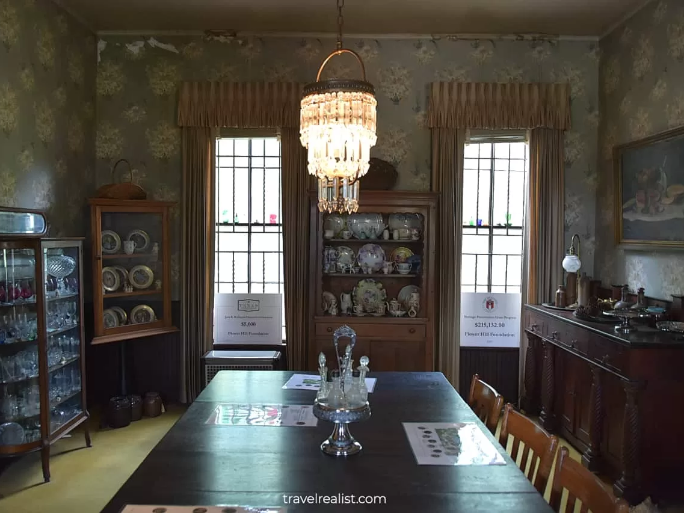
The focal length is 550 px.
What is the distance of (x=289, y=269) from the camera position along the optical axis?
16.0 ft

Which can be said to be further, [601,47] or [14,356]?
[601,47]

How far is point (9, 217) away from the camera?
3524 millimetres

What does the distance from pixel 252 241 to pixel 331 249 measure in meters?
0.78

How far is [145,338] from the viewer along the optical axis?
498 centimetres

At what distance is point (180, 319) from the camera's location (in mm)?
4928

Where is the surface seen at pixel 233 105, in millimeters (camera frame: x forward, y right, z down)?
(4840, -951, -1326)

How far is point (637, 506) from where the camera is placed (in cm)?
314

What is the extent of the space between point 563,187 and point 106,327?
4.08 m

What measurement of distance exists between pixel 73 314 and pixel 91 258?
981 mm

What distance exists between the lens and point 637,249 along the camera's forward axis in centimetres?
421

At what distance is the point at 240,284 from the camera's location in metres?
5.15

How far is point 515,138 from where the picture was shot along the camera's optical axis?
4914 millimetres

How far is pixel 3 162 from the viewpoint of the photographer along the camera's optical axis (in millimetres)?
3615

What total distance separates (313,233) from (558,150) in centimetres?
227

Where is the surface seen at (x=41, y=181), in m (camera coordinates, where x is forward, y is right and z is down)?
(4.06, -2.22, -0.56)

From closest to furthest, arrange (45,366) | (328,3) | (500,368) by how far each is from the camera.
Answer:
(45,366) < (328,3) < (500,368)

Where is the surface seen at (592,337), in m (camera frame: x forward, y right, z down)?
(3.57, 1.61, 0.52)

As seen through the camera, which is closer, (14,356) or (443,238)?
(14,356)

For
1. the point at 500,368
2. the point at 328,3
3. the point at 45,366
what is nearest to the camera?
the point at 45,366

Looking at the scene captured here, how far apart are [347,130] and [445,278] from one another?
2790 millimetres

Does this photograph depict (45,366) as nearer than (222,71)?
Yes

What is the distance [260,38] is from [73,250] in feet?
8.04
